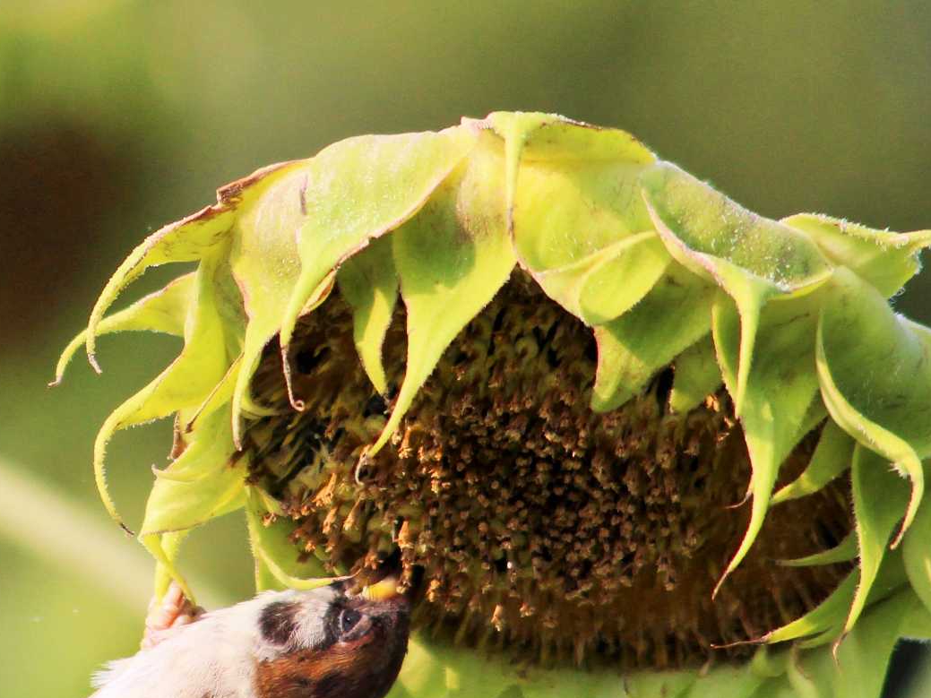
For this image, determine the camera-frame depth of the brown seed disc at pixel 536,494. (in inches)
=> 23.4
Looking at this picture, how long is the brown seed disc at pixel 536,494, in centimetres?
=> 10.6
